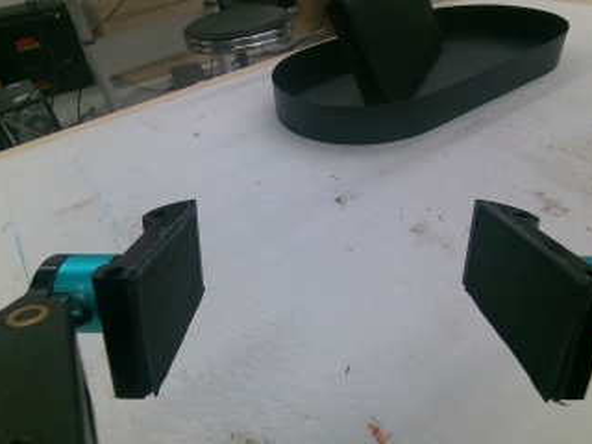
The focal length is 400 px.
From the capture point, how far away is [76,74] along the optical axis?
2313 millimetres

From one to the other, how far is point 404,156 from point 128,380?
238mm

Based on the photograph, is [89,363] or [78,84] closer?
[89,363]

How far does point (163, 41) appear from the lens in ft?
5.90

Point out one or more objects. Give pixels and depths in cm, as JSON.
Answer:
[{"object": "tray", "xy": [350, 115], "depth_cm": 27.8}]

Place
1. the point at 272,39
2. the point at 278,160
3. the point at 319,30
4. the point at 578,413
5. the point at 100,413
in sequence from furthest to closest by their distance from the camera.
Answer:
the point at 319,30
the point at 272,39
the point at 278,160
the point at 100,413
the point at 578,413

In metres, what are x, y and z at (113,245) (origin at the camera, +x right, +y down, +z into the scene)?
(-0.108, 0.014, 0.239)

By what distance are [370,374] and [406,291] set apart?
46mm

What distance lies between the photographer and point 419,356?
16.1 centimetres

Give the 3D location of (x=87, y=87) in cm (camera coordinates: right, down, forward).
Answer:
(-122.8, -79.2, 236.4)

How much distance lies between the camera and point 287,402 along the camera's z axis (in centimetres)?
15.3

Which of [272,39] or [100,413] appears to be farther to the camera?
[272,39]

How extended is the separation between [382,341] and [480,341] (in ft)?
0.13

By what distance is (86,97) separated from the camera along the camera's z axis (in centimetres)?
223.9

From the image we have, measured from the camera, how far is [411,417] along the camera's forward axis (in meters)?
0.14

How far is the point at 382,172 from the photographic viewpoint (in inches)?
10.32

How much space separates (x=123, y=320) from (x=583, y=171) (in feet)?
0.88

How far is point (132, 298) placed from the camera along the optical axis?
70mm
